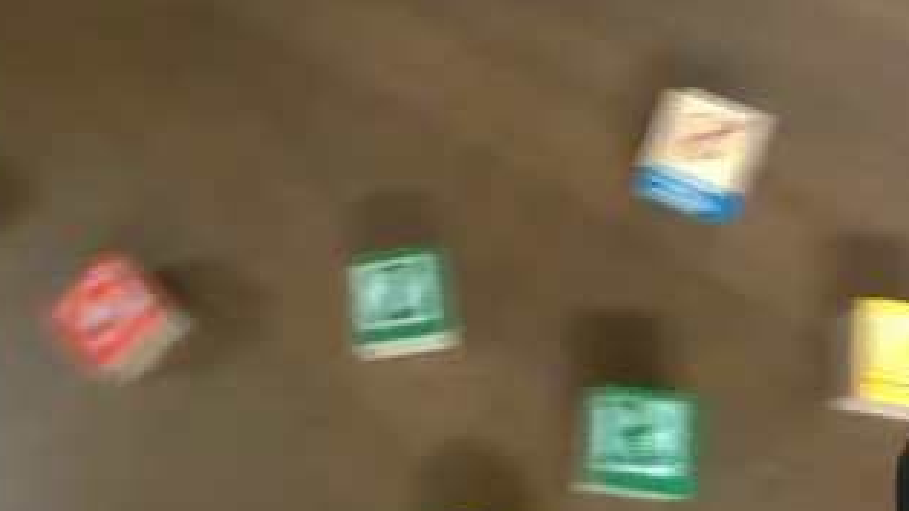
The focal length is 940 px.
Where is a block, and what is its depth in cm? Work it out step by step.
Pixel: (705, 142)
Edge pixels: (681, 209), (723, 98)
Size in the image = sqrt((723 - 681)**2 + (209 - 98)**2) = 119 px
Actual size ~ 4.0 cm
Distance from the camera = focal length * actual size / size in the image = 940 * 4.0 / 119 = 31.6 cm
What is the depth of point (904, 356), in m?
0.28
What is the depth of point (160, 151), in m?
0.38
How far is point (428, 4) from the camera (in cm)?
38.5
